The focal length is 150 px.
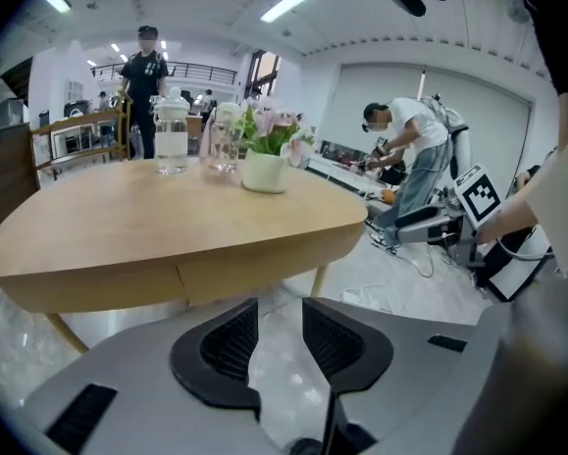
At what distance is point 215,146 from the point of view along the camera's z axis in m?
0.359

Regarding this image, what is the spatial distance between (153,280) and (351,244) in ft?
1.234

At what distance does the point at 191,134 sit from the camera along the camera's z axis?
222.6 centimetres

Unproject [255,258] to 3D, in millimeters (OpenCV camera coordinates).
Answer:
(-37, 40, 188)

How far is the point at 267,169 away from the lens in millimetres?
273

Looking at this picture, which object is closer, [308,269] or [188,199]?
[188,199]

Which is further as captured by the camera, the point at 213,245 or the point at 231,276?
the point at 231,276

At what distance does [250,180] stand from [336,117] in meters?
3.396

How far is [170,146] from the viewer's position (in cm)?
26.3

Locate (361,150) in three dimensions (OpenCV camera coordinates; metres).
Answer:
(1.462, -1.450, 2.448)

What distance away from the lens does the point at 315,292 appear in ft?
1.851

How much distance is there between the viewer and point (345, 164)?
2.730 metres

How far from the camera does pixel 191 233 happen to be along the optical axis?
0.154m

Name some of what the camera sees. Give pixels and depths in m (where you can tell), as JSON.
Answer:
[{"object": "drawer", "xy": [255, 271], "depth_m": 0.209}, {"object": "glass jar", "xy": [171, 132]}]

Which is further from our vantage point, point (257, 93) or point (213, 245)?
point (257, 93)

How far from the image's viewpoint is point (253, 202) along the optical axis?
9.92 inches

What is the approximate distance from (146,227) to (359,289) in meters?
0.837

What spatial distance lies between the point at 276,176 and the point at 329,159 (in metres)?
3.104
